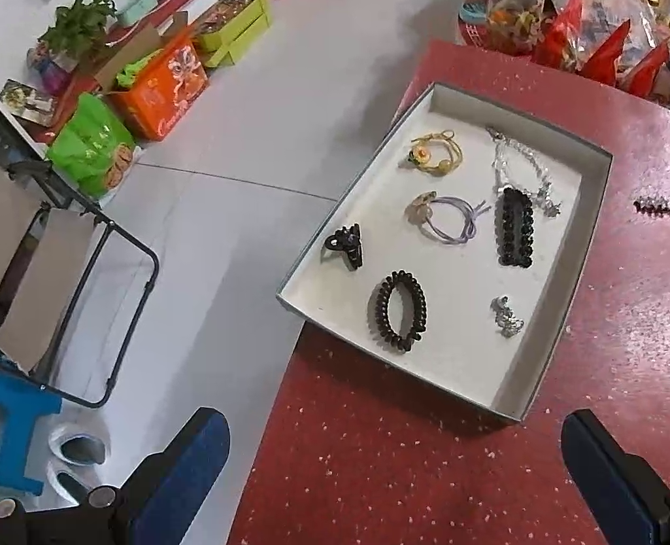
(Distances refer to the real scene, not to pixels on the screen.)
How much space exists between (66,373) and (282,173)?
0.902 meters

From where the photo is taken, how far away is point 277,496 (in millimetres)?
279

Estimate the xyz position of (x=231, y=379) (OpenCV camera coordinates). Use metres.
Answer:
(-0.251, 0.247, 0.912)

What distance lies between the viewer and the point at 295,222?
1.070 metres

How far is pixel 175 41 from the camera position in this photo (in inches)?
46.37

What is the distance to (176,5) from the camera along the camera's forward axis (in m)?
1.307

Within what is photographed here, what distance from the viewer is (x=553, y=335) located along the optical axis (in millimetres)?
273

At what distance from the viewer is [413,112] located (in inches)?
15.32

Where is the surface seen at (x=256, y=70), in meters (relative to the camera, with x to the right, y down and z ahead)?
(-0.329, -0.787, 1.428)

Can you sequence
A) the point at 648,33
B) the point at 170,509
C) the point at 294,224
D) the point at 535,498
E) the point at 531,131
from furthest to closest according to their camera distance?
the point at 294,224, the point at 648,33, the point at 531,131, the point at 535,498, the point at 170,509

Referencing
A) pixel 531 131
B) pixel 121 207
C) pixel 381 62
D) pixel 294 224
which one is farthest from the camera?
pixel 381 62

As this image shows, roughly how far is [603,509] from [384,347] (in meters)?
0.249

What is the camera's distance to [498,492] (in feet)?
0.826

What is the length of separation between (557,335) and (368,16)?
1718 mm

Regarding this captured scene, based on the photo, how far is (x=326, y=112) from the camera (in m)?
1.246

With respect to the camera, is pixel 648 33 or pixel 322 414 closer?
pixel 322 414

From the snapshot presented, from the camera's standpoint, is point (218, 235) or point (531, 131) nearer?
point (531, 131)

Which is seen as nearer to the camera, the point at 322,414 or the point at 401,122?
the point at 322,414

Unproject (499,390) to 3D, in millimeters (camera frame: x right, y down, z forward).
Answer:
(126, 92, 284)

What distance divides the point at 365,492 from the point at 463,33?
958 millimetres

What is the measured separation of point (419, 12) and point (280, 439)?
1.787 meters

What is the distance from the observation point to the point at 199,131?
132.0 cm

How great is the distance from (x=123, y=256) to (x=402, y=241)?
1.071 meters
